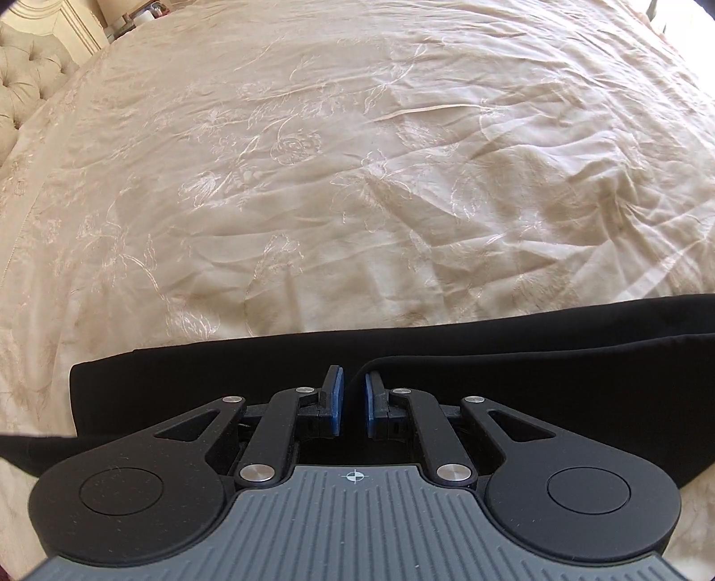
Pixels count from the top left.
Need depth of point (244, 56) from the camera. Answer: 16.5in
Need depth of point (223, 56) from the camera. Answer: 17.4in
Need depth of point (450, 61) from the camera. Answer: 13.3in
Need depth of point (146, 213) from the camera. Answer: 11.6in
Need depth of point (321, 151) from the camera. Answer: 11.0in
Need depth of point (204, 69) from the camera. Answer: 17.0in
